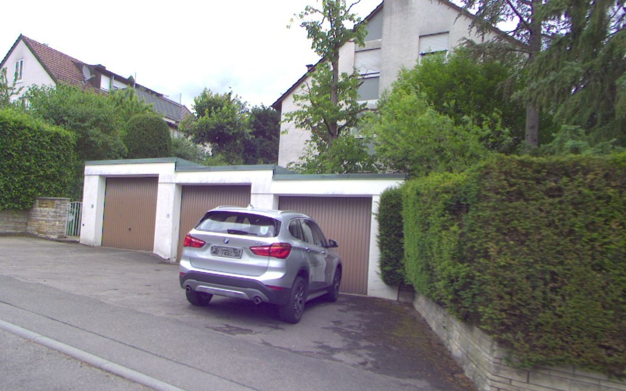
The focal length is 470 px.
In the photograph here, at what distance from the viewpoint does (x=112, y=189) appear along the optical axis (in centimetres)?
1409

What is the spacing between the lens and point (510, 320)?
4.47 m

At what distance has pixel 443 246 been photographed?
19.0 feet

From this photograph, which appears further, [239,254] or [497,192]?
[239,254]

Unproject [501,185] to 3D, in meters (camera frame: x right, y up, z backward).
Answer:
(1.69, 0.08, -4.49)

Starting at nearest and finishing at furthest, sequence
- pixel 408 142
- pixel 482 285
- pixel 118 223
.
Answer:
pixel 482 285, pixel 408 142, pixel 118 223

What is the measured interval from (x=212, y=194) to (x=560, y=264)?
963 centimetres

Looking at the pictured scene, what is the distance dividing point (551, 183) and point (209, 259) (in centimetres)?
421

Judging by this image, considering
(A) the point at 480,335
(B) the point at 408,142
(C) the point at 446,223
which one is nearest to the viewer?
(A) the point at 480,335

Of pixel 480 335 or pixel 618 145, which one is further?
pixel 618 145

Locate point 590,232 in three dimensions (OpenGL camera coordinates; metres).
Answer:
(2.29, -0.31, -4.18)

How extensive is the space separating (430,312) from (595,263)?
4141 millimetres

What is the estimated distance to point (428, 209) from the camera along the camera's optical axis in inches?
256

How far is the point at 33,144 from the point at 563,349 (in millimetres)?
15965

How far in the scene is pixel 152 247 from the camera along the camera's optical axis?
1320cm

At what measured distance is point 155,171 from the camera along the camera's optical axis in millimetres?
13072

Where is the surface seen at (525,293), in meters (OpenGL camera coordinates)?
(1.84, -0.83, -4.30)

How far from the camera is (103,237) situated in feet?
46.1

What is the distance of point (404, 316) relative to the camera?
28.0 ft

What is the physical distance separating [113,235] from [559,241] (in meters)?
12.7

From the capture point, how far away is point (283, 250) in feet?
20.9

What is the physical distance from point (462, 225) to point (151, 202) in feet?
33.3

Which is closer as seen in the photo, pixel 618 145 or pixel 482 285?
pixel 482 285
